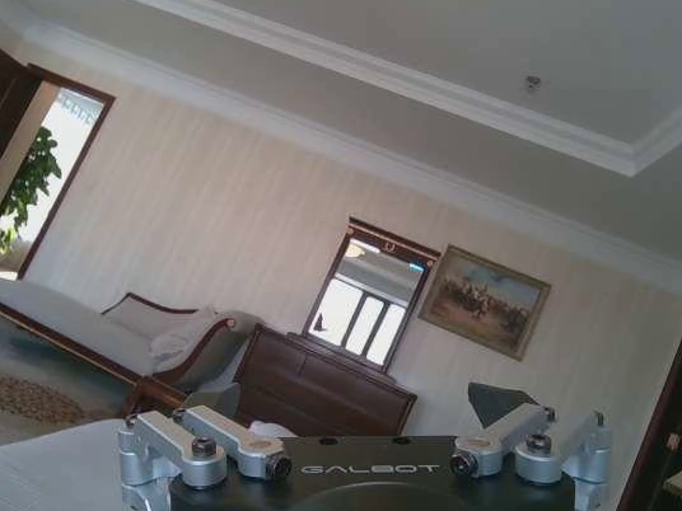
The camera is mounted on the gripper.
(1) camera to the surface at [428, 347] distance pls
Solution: 3.71 m
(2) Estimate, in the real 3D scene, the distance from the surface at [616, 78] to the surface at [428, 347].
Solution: 2.11 m
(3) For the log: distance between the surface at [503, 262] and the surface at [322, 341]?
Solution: 1.47 m
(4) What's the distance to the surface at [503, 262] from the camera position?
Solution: 3.78 m
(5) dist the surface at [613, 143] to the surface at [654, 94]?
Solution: 0.48 m
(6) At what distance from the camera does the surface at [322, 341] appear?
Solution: 3.74 m
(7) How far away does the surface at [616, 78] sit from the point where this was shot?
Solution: 2.37 m
